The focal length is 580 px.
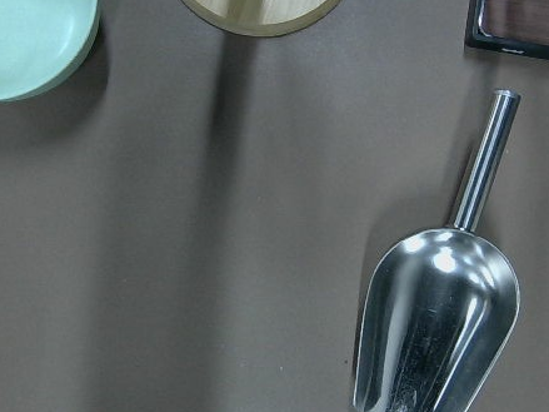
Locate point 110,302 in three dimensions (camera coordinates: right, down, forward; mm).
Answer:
(-114, 67, 412)

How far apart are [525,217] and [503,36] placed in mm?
132

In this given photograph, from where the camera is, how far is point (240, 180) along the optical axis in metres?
0.415

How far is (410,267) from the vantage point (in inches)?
14.71

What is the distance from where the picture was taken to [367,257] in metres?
0.412

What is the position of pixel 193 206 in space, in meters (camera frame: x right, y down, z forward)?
(-0.058, 0.000, 0.414)

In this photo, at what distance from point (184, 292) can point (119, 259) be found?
5.1 cm

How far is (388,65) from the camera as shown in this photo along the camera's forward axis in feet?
1.370

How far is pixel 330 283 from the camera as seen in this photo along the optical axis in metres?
0.411

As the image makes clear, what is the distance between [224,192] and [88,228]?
9.9 cm

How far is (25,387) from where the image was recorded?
0.410m

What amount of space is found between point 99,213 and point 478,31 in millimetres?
302

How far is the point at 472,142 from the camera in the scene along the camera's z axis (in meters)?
0.414

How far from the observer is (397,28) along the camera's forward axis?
16.49 inches

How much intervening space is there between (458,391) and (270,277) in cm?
14.6

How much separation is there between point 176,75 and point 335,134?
123 millimetres

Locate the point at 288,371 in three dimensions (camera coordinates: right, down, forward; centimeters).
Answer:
(1.0, 11.5, 40.8)

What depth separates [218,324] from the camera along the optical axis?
0.410 metres
